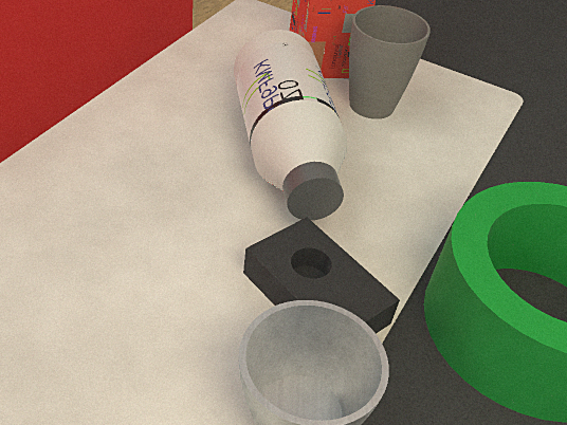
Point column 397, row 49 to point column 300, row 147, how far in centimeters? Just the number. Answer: 10.3
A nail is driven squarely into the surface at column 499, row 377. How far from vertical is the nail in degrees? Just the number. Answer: 90
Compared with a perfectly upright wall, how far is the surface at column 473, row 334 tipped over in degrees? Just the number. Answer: 0
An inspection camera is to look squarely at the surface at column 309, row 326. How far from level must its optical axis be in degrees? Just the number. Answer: 10
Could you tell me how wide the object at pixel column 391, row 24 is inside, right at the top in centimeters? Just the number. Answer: 4.5
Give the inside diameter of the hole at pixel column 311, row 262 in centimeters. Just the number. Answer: 2.0
